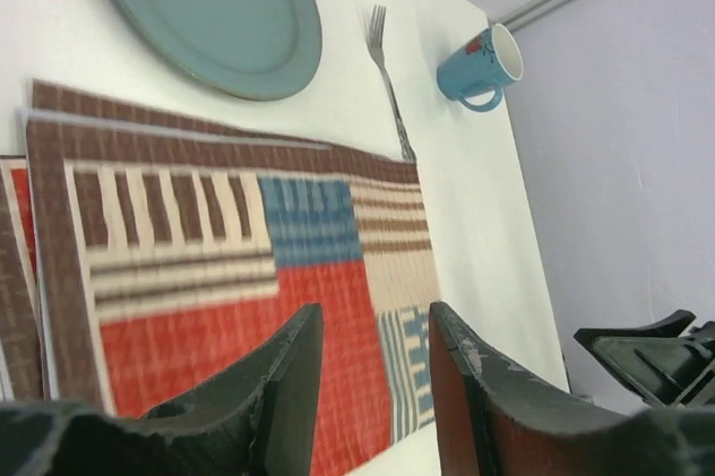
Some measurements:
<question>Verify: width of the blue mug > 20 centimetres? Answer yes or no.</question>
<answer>no</answer>
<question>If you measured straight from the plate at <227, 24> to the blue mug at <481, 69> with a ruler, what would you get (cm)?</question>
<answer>35</answer>
